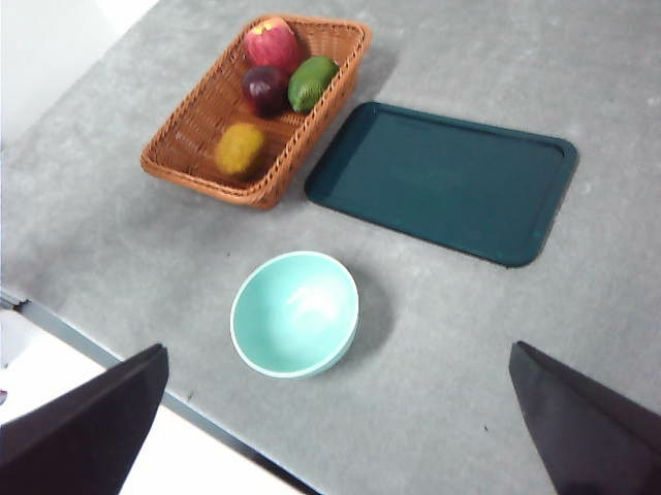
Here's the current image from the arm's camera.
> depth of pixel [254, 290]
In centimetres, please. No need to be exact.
~45 centimetres.
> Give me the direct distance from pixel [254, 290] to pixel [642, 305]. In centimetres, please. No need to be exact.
~34 centimetres.
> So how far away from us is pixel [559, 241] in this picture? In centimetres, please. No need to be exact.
~45 centimetres.
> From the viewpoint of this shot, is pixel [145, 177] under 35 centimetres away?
No.
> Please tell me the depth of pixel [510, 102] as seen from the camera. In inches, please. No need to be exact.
~22 inches.
